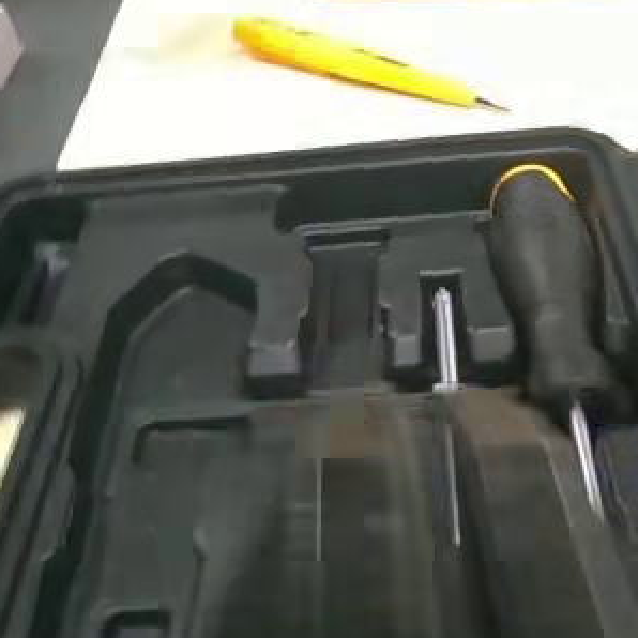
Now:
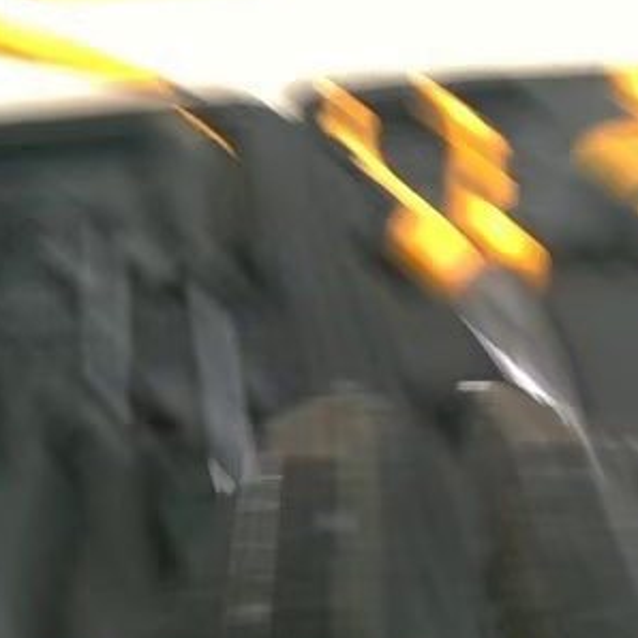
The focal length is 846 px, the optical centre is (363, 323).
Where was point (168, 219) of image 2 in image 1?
[521, 301]
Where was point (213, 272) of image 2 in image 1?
[583, 386]
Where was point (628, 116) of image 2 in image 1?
out of view
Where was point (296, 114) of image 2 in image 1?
out of view
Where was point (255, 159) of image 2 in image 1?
[622, 225]
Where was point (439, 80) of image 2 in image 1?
out of view
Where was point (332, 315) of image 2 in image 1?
out of view
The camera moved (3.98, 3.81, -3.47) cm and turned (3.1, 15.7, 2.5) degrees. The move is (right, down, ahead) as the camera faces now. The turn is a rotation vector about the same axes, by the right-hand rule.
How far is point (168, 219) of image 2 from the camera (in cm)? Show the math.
Same point in image 1: (521, 301)
Lens distortion: small
With the camera's turn undone = (521, 301) rotated by (-3.1, -15.7, -2.5) degrees = (287, 345)
Parallax in y = 345 - 219 = 126 px
Pixels from centre = 345 - 323 = 22 px
Depth = (focal length * move down - pixels from centre * move ahead) / parallax = (846 * 3.81 - 22 * (-3.47)) / 126 = (3223.26 - (-76.34)) / 126 = 3299.6 / 126 = 26.2 cm
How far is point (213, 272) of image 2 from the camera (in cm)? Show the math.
Same point in image 1: (583, 386)
Lens distortion: small
With the camera's turn undone = (583, 386) rotated by (-3.1, -15.7, -2.5) degrees = (350, 425)
Parallax in y = 425 - 272 = 153 px
Pixels from centre = 425 - 323 = 102 px
Depth = (focal length * move down - pixels from centre * move ahead) / parallax = (846 * 3.81 - 102 * (-3.47)) / 153 = (3223.26 - (-353.94)) / 153 = 3577.2 / 153 = 23.4 cm
